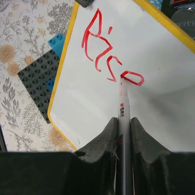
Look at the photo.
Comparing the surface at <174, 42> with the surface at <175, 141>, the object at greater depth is the surface at <175, 141>.
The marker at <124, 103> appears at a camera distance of 14.8 centimeters.
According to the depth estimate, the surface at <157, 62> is 14.8 centimeters from the camera.
